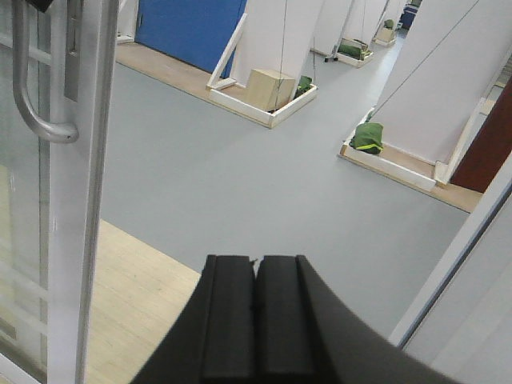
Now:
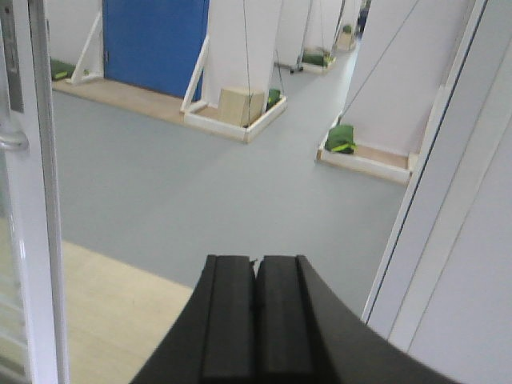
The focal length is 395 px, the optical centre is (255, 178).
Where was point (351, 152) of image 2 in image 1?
[377, 152]
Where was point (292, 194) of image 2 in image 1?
[310, 187]
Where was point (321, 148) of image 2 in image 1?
[346, 144]
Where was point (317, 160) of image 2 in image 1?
[340, 156]
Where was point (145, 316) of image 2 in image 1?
[144, 293]
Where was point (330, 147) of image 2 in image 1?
[355, 144]
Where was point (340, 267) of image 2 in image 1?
[350, 271]
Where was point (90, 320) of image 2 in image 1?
hidden
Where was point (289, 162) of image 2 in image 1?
[311, 154]
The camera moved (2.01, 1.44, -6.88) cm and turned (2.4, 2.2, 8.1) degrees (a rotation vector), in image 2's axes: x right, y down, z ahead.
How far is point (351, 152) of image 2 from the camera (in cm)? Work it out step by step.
Same point in image 1: (377, 152)
Lens distortion: small
Corrected for the turn = (377, 152) rotated by (-2.4, -2.2, -8.1) degrees = (357, 153)
Shift in x = 357 - 351 = 6 px, too small to triangulate
Depth by eye: about 268.8 cm
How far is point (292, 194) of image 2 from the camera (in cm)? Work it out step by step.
Same point in image 1: (310, 187)
Lens distortion: small
Corrected for the turn = (310, 187) rotated by (-2.4, -2.2, -8.1) degrees = (297, 197)
Shift in x = 297 - 292 = 5 px, too small to triangulate
Depth by eye: about 223.3 cm
